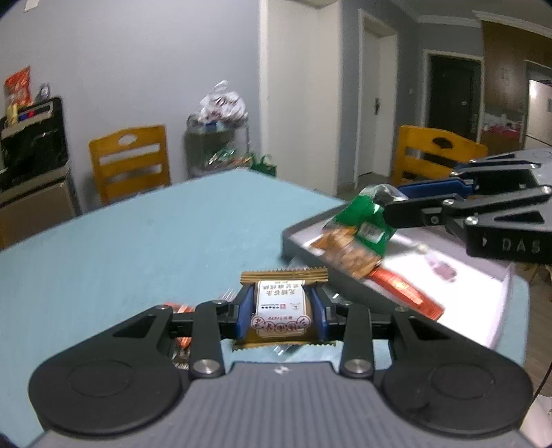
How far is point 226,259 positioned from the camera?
358 millimetres

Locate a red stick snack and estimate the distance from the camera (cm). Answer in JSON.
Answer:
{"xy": [404, 293], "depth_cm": 26.8}

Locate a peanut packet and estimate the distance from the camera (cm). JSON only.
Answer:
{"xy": [348, 253], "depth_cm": 31.1}

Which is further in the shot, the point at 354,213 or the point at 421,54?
the point at 421,54

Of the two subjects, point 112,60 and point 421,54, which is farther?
point 421,54

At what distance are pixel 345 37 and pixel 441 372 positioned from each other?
2.65 metres

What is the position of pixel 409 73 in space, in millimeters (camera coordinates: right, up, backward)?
(1819, 2179, -2777)

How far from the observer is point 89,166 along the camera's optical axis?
1.08m

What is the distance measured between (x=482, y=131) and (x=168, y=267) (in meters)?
3.74

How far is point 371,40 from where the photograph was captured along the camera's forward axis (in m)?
2.38

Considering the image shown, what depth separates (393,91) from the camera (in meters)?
2.73

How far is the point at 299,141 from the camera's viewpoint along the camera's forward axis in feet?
7.25

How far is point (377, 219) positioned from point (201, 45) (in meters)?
1.54

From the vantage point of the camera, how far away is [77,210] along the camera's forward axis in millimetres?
953

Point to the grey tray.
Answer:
(293, 238)

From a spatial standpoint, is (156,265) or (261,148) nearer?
(156,265)

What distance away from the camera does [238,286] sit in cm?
30.7

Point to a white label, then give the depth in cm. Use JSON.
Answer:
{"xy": [282, 307], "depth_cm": 13.4}

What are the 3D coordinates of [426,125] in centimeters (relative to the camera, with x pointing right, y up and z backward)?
(227.6, 159.5, -327.2)

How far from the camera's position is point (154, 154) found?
117.2 centimetres

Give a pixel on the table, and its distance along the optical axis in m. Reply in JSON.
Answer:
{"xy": [138, 241], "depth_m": 0.396}

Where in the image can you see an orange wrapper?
(176,308)

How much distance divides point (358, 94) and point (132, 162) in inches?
87.21
